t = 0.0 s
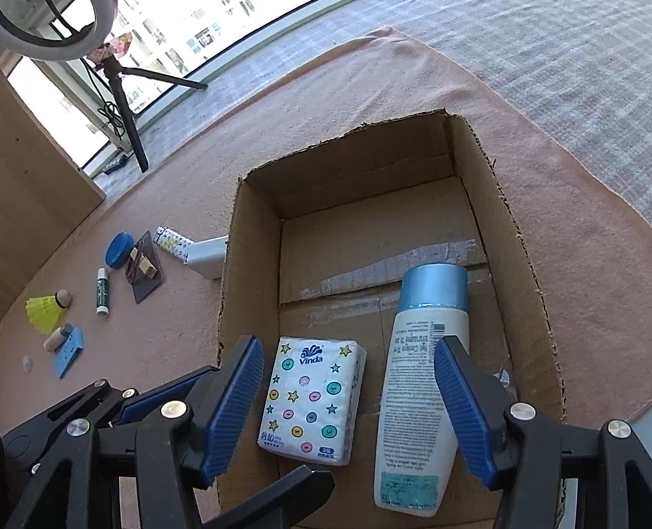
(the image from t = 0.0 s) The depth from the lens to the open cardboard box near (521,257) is 15 cm.
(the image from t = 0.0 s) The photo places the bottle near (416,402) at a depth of 17 cm.
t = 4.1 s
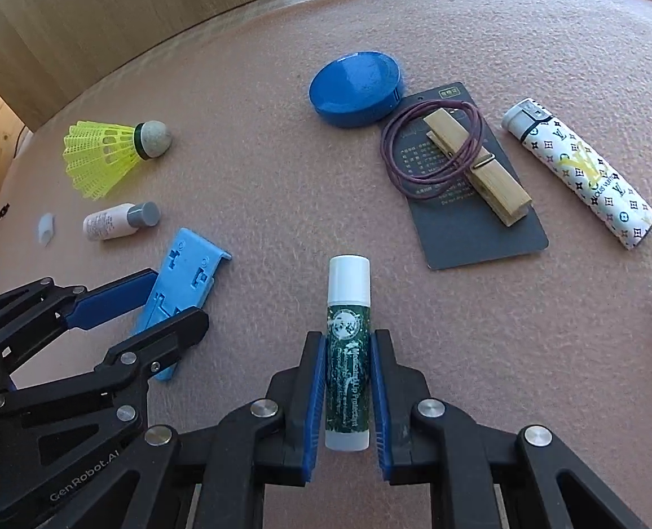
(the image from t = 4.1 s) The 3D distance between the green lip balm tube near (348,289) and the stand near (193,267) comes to 9 cm.
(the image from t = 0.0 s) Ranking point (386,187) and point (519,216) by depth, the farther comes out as point (386,187).
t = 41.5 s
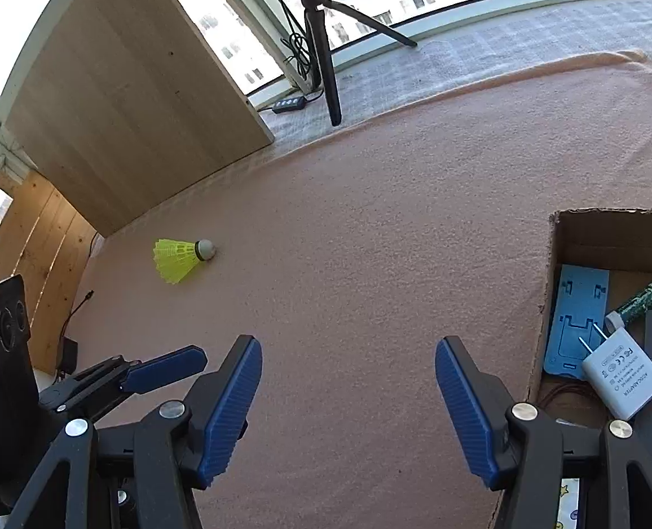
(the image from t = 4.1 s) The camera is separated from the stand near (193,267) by 17 cm.
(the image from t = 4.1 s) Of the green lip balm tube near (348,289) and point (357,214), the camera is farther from point (357,214).
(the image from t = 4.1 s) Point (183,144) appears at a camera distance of 22 cm.
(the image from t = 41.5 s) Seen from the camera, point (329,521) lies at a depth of 21 cm.
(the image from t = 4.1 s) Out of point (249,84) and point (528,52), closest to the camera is point (528,52).
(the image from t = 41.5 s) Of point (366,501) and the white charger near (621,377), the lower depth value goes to the white charger near (621,377).
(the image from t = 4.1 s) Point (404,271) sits 14 cm from the camera.
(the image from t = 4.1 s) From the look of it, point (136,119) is 26 cm from the camera.
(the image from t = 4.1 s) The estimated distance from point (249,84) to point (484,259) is 19 cm.
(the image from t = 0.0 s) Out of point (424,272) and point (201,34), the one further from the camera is point (201,34).
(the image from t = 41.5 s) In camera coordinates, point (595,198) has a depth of 22 cm.
